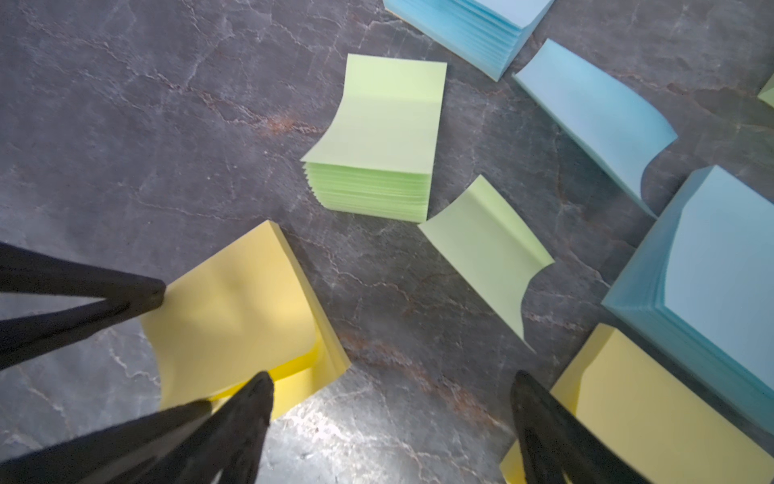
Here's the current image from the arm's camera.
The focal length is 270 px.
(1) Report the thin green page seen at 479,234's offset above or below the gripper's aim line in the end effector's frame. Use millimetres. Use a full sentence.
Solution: For the arm to point straight at the thin green page seen at 479,234, its up/down shift in gripper coordinates is 29mm up.
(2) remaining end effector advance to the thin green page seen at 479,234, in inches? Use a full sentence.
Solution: The along-axis distance from the fingertips to the thin green page seen at 479,234 works out to 2.2in.
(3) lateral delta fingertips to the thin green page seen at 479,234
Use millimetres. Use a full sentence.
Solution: The lateral offset of the thin green page seen at 479,234 from the gripper fingertips is 43mm right.
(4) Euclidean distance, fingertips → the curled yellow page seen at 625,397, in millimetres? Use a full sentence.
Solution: The straight-line distance between the gripper tips and the curled yellow page seen at 625,397 is 97mm.
